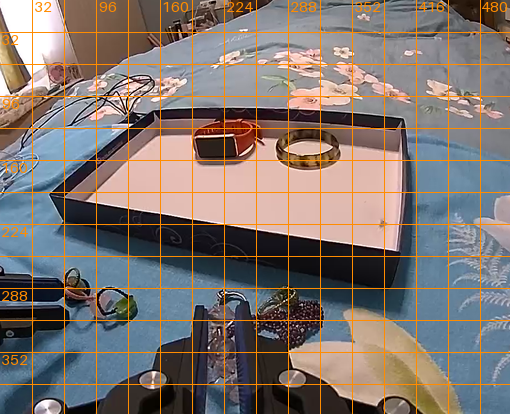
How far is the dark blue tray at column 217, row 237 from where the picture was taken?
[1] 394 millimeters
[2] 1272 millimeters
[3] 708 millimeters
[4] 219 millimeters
[4]
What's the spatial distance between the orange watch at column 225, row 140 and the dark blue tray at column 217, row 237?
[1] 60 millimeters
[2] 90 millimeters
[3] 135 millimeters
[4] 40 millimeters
[3]
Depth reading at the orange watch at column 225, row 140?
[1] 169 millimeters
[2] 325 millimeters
[2]
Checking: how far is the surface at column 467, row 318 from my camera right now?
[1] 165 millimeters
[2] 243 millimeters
[1]
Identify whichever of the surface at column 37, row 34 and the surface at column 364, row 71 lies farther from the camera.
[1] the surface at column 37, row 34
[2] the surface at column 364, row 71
[1]
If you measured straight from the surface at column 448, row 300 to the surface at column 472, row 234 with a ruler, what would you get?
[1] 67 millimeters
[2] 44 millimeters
[1]
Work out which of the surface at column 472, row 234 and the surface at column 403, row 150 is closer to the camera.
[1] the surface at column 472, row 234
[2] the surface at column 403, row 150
[1]
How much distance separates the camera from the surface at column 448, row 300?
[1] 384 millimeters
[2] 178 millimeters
[2]
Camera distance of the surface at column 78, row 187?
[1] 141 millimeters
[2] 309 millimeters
[2]
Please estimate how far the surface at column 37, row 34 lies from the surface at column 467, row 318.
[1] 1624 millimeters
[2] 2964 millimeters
[2]
